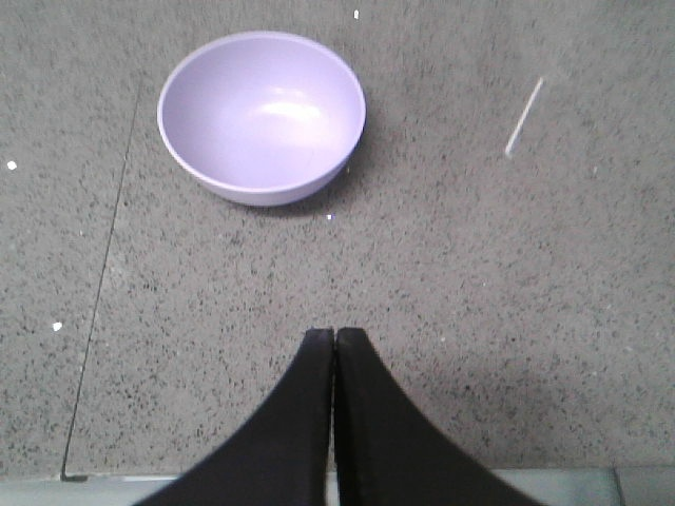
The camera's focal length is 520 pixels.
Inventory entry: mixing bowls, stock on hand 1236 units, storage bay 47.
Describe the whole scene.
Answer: A pale purple bowl sits empty on a grey-brown speckled surface, with a thin white stick-like object lying to its right. A dark gripper reaches in from the bottom edge, and a seam runs down the left side of the surface. Beyond the surface's near edge is a strip of paler grey-green.
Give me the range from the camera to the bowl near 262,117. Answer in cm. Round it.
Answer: 39
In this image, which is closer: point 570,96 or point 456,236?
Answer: point 456,236
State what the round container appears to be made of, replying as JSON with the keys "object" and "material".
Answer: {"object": "bowl", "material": "plastic"}
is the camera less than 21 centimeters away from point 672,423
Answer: nope
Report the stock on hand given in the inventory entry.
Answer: The stock on hand is 1236 units.
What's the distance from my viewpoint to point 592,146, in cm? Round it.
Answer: 41
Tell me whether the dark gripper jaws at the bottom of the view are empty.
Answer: Yes, nothing is held in the gripper jaws.
